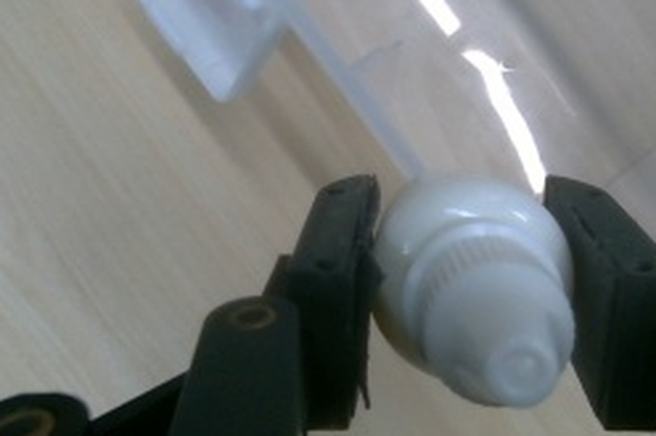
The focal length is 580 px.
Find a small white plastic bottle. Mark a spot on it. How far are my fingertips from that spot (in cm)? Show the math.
Where the fingertips would meet: pixel (448, 226), depth ≈ 11.2 cm
Small white plastic bottle: pixel (474, 286), depth ≈ 7.2 cm
Ahead = object depth − fingertip depth = 7.2 − 11.2 = -4.0 cm
Right of the fingertips ≈ 0.0 cm
Down from the fingertips ≈ 0.5 cm
Total distance = √(ahead² + right² + down²) = √((-4.0)² + 0.0² + 0.5²) = 4.0 cm
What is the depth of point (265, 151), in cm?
25.4
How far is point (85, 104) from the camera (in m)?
0.250
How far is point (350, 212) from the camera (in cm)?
9.3
